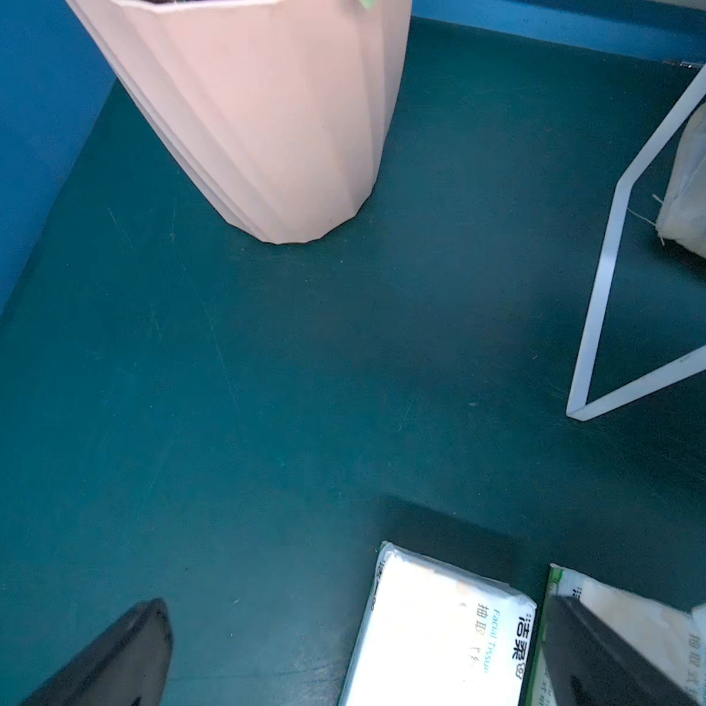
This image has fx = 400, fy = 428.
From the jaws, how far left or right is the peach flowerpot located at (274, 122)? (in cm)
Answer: Left 4.0cm.
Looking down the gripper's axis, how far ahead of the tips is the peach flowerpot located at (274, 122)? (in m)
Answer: 0.162m.
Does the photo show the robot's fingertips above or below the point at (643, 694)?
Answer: Above.
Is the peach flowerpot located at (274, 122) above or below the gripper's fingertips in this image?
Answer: Above.
